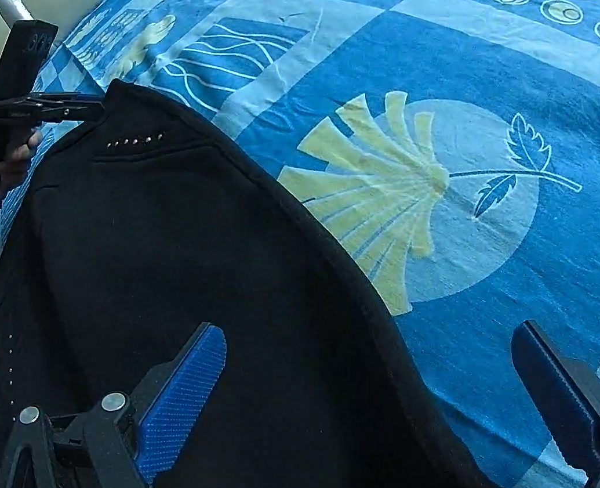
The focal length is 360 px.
Q: From where this photo was taken, how far away is the spot at pixel (541, 166)?
a: 6 cm
b: 13 cm
A: b
Q: Depth reading at the spot at pixel (395, 332)?
a: 47 cm
b: 24 cm
c: 12 cm
d: 93 cm
A: c
Q: What's the z-distance of the spot at pixel (106, 280) from the camera?
a: 6 cm
b: 19 cm
c: 11 cm
d: 4 cm
A: b
Q: How far is the spot at pixel (392, 38) from where the picture was taken?
a: 34 cm
b: 7 cm
c: 20 cm
d: 11 cm
A: c
Q: What's the depth to the spot at pixel (498, 27)?
a: 34 cm
b: 48 cm
c: 24 cm
d: 17 cm
A: d
Q: Please tell me the depth of the spot at pixel (202, 213) as seen from the camera.
a: 6 cm
b: 18 cm
c: 10 cm
d: 32 cm
A: b
Q: what depth is the spot at pixel (421, 120) at
a: 16 cm
b: 58 cm
c: 25 cm
d: 38 cm
A: a
